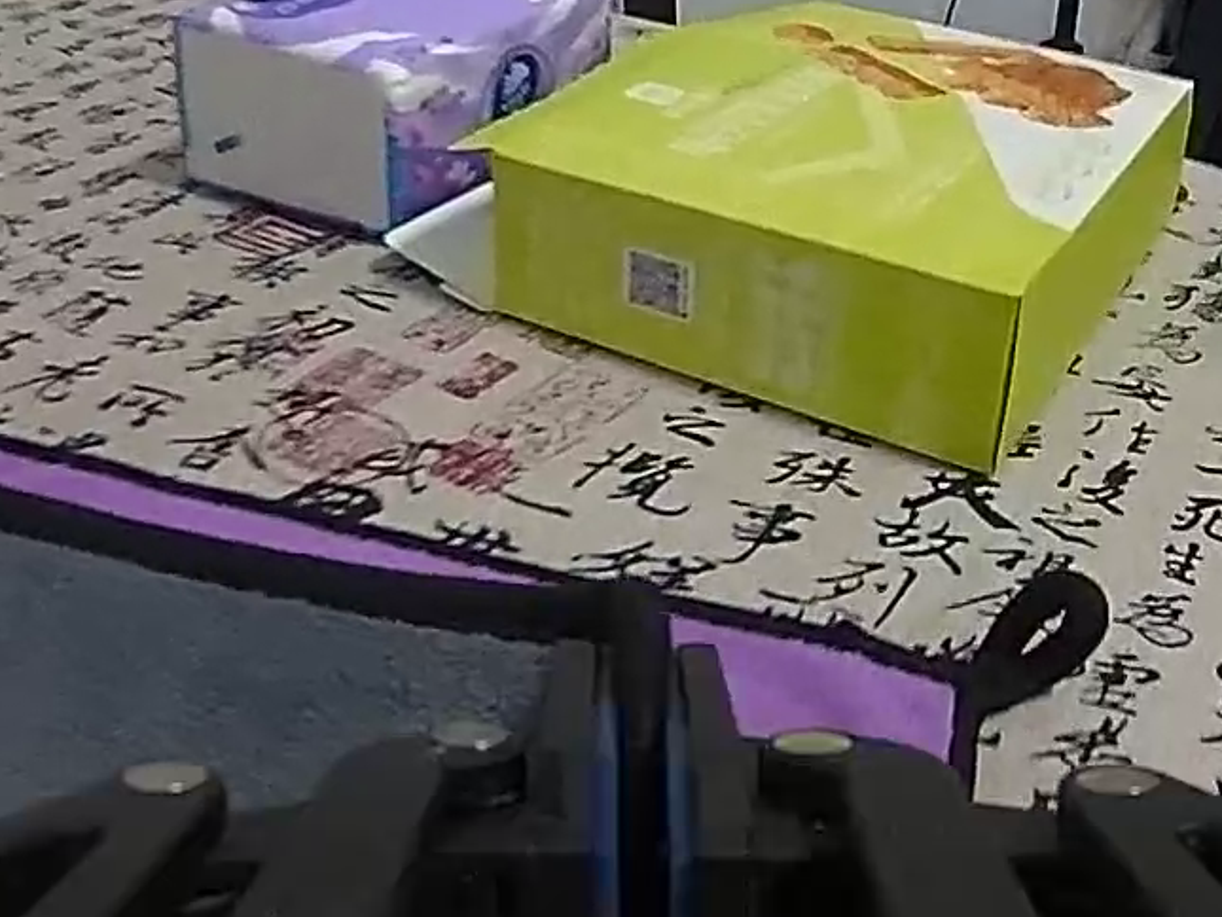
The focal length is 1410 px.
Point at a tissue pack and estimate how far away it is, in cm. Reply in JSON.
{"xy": [340, 84], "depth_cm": 43.6}
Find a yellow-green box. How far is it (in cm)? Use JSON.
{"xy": [866, 220], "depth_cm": 35.4}
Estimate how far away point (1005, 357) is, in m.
0.33
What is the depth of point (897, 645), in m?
0.28
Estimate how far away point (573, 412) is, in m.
0.37
